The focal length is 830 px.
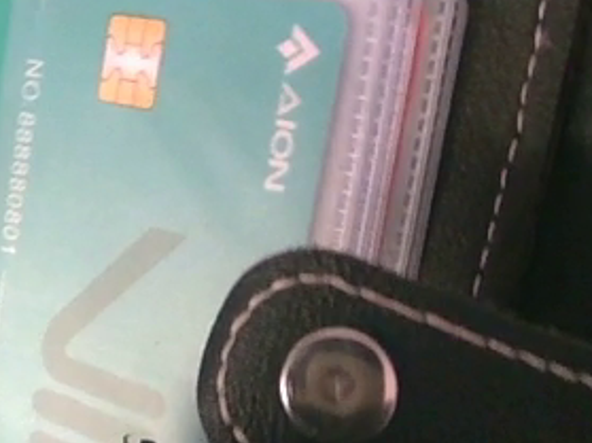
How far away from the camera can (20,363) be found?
112mm

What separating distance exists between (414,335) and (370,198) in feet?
0.072

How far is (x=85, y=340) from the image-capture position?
0.107m

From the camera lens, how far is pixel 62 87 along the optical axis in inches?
4.21

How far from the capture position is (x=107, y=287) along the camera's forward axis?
0.344ft

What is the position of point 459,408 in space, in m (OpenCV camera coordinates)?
(0.013, 0.016, 0.073)

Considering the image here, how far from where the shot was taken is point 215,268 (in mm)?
98

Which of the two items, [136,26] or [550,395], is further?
[136,26]

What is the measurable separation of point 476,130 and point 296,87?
0.021 m

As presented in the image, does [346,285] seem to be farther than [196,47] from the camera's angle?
No

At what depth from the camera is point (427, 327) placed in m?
0.072

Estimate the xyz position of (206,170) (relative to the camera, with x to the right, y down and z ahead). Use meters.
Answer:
(-0.011, -0.006, 0.098)

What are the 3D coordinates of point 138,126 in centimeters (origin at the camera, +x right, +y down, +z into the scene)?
(-2.0, -1.2, 10.2)

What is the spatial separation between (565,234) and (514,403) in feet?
0.083

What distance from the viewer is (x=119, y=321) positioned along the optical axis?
4.10 inches

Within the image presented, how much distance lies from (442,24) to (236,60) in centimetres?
2.3

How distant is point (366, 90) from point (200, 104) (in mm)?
20

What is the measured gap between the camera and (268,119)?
0.094 metres

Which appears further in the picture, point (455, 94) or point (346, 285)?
point (455, 94)

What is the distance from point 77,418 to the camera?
0.353 ft
